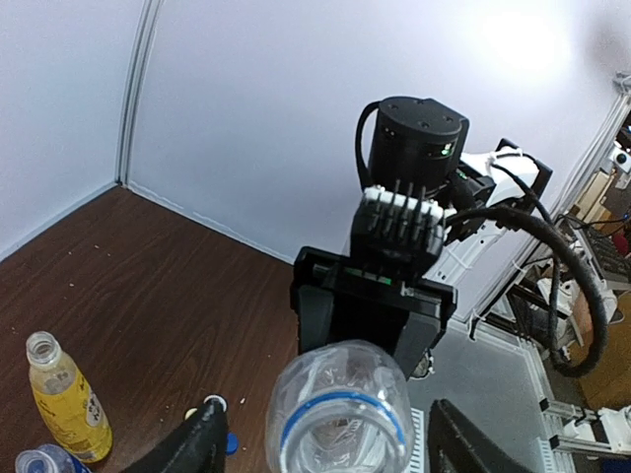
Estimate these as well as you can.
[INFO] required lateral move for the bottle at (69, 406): left
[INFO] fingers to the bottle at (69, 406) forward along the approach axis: 6.9 centimetres
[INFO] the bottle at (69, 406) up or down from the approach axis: down
